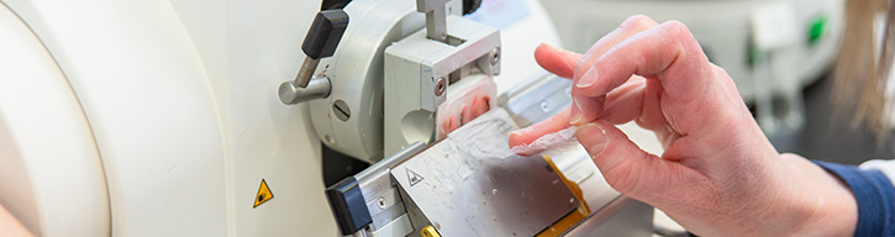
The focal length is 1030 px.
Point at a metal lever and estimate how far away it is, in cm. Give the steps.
Position in the image: (314, 53)
Edges: (295, 103), (337, 9)
Size in the image = sqrt((337 - 295)^2 + (103 - 9)^2) = 103 px
Real size: about 5.7 cm
Distance from the camera = focal length * real size / size in the image = 1030 * 5.7 / 103 = 57.0 cm
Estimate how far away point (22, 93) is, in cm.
54.8
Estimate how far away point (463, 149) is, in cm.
62.6
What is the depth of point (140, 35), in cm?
58.5
